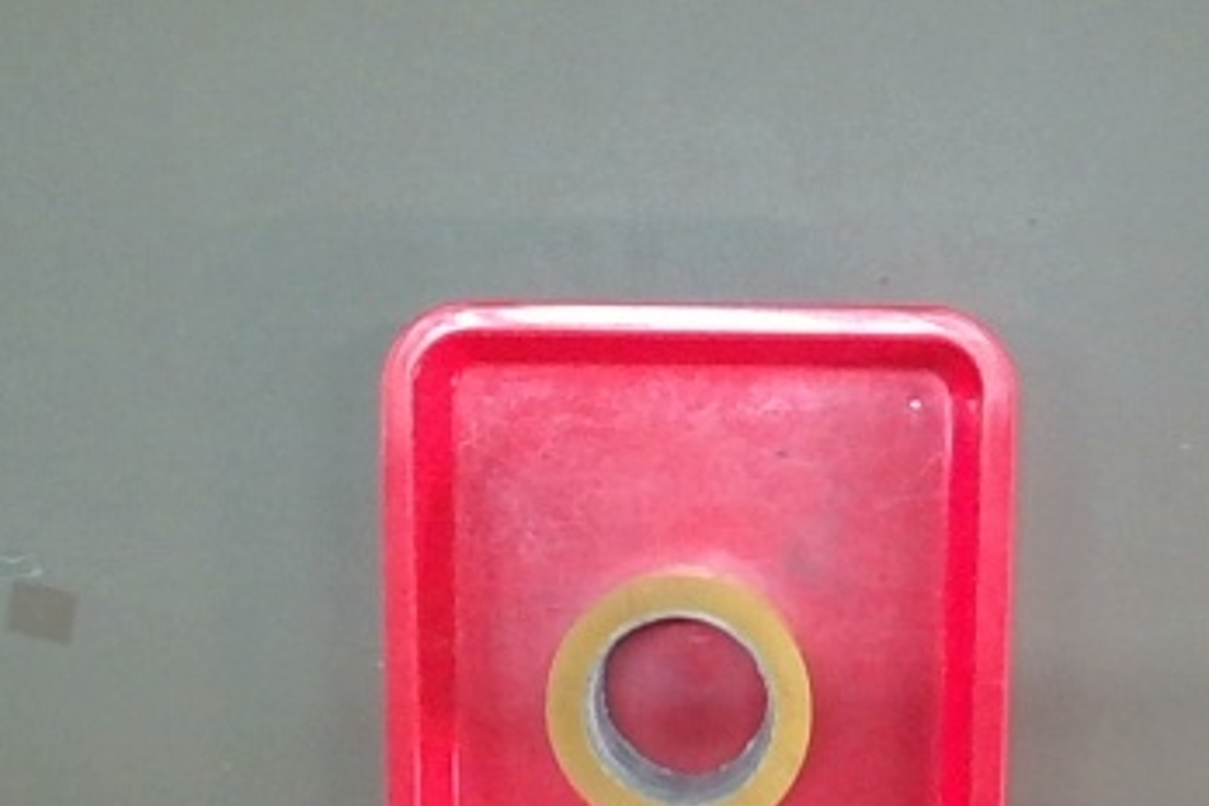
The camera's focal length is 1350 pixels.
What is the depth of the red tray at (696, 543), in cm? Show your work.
Physical size ≈ 26.5 cm
Edge pixels: (387, 689), (1005, 689)
Size in pixels = 1005 - 387 = 618 px
Distance from the camera = focal length · physical size / size in pixels = 1350 · 26.5 / 618 = 57.9 cm
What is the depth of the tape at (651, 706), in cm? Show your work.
Physical size ≈ 11.2 cm
Edge pixels: (547, 706), (811, 706)
Size in pixels = 811 - 547 = 264 px
Distance from the camera = focal length · physical size / size in pixels = 1350 · 11.2 / 264 = 57.3 cm
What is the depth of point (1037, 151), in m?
0.574
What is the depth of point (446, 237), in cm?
58.2
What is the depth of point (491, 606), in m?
0.599
